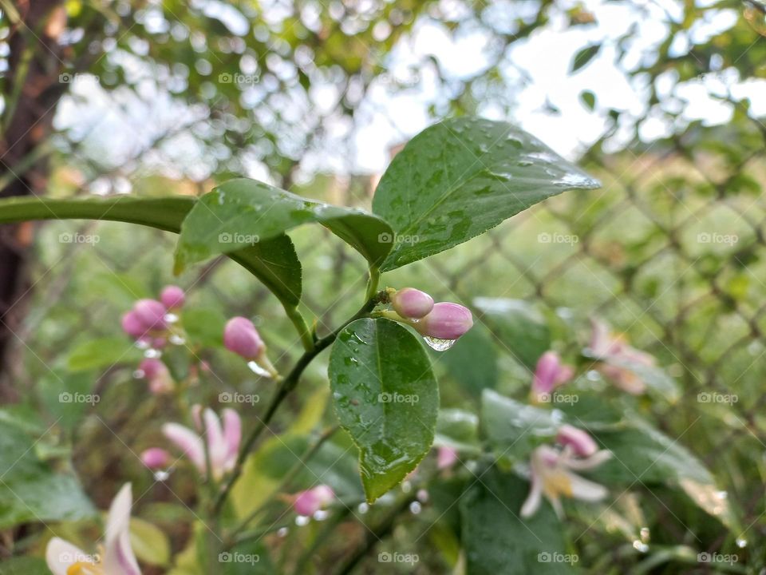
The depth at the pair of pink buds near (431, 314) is 0.209 m.
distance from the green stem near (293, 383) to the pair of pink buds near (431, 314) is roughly 0.048 m
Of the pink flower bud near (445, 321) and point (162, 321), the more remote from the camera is point (162, 321).
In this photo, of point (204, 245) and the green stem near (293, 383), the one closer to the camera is point (204, 245).
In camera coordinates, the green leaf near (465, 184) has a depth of 0.221 m.
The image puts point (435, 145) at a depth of 0.227 m.
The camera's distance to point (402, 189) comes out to 0.219 m.
